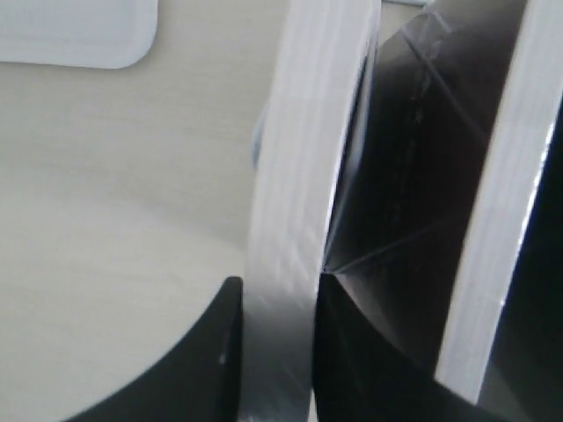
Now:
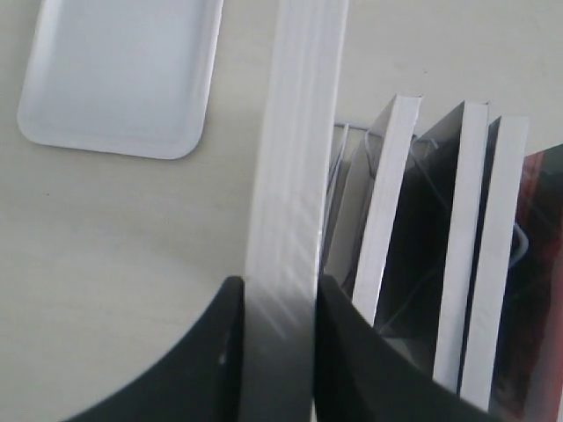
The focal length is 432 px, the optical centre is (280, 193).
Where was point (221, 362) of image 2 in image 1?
on the gripper
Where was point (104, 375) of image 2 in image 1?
[74, 345]
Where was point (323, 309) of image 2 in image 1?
on the gripper
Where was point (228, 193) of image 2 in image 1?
[204, 113]
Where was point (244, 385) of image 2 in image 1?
on the gripper
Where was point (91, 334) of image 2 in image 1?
[50, 299]
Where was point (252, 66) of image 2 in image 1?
out of view
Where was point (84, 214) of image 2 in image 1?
[15, 149]
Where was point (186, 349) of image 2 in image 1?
on the gripper
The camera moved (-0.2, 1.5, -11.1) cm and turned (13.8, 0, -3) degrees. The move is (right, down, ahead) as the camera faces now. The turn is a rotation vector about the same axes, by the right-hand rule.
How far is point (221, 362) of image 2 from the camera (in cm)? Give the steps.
Same point in image 1: it moves with the camera, so can't triangulate
Depth ~ 7.5 cm
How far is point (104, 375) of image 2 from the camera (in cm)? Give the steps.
Same point in image 1: (74, 345)
Lens distortion: small
Without the rotation = (74, 345) rotated by (-13.8, 0, 3) degrees = (37, 462)
Disparity in y = 462 - 375 = 87 px
Pixels from centre = 462 - 193 = 269 px
Depth = (focal length * move down - pixels from centre * move ahead) / disparity = (432 * 1.5 - 269 * (-11.1)) / 87 = (648 - (-2985.9)) / 87 = 3633.9 / 87 = 41.8 cm
